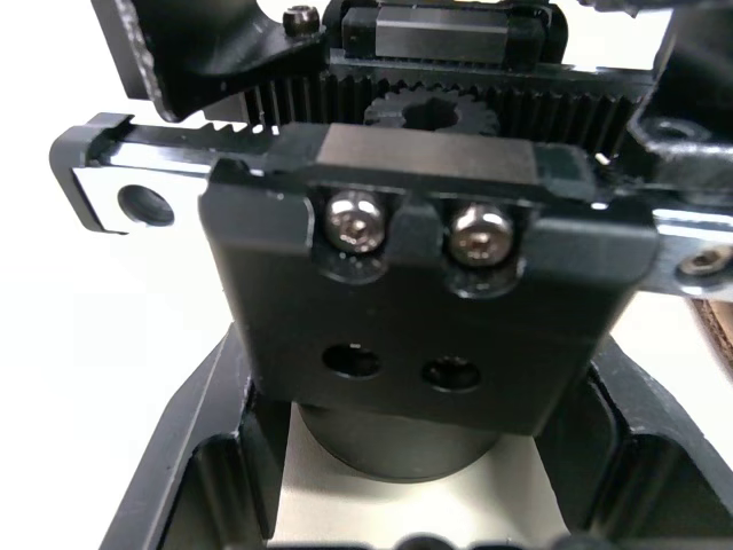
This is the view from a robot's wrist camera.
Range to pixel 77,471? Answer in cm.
8.4cm from the camera.

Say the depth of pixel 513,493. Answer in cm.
Close to 8.5cm.

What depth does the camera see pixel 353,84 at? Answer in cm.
I'd say 6.2cm.

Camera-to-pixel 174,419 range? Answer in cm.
Pixel 174,419 sits about 6.2cm away.

